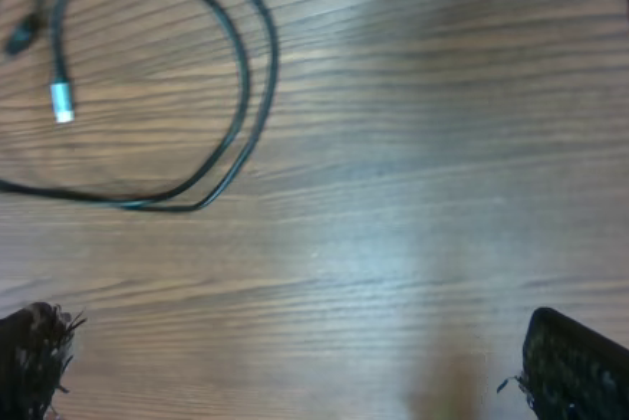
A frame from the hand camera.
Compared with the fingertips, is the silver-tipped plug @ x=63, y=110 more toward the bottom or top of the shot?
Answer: top
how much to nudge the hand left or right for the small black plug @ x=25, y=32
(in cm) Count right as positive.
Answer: -18.5
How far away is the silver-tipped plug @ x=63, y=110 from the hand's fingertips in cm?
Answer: 28.9
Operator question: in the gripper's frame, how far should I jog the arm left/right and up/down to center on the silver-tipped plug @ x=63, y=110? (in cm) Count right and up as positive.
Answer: -16.6, -3.2
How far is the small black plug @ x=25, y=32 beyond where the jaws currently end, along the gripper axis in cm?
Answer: 24.3
